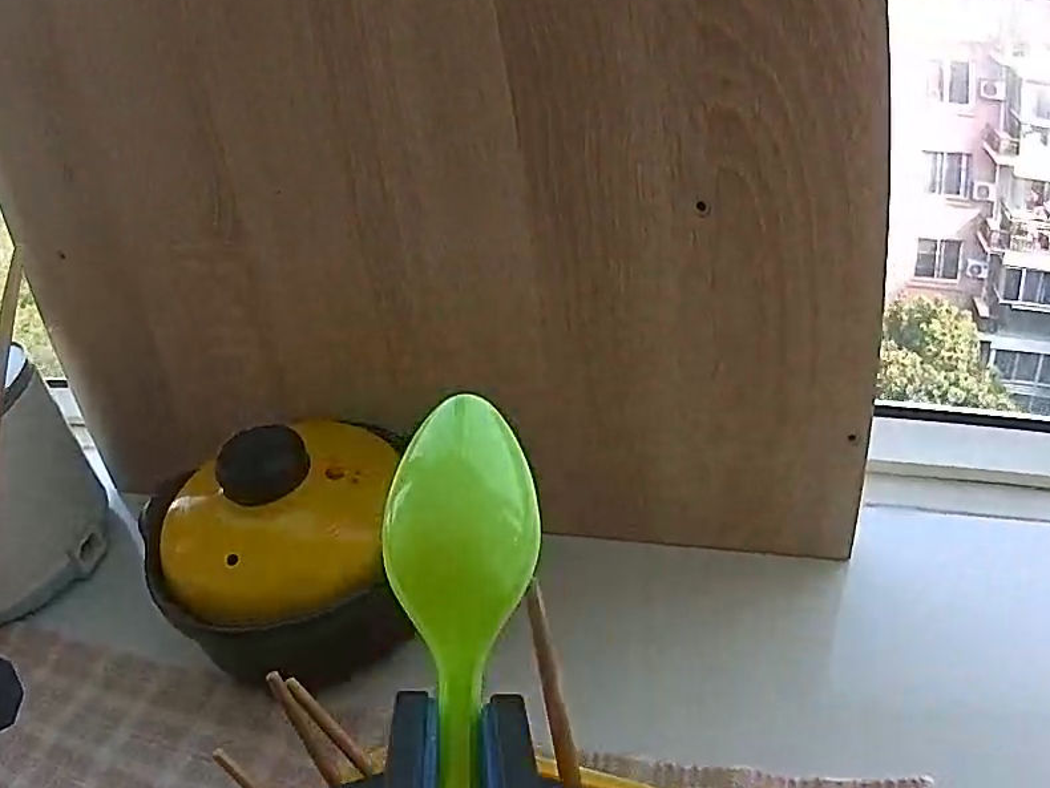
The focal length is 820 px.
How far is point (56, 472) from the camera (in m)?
0.534
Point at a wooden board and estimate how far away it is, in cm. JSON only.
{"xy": [505, 95], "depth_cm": 34.6}
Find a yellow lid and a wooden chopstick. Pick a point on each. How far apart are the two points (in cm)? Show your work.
Yellow lid: pixel (270, 532), depth: about 40.5 cm
Wooden chopstick: pixel (351, 748), depth: about 23.5 cm
Offset in the image plane: about 8.3 cm
Depth offset = 40.5 - 23.5 = 17.0 cm
Distance = sqrt(offset in the image plane^2 + depth offset^2) = sqrt(8.3^2 + 17.0^2) = 18.9 cm
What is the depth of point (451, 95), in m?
0.355
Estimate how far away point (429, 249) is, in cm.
41.2
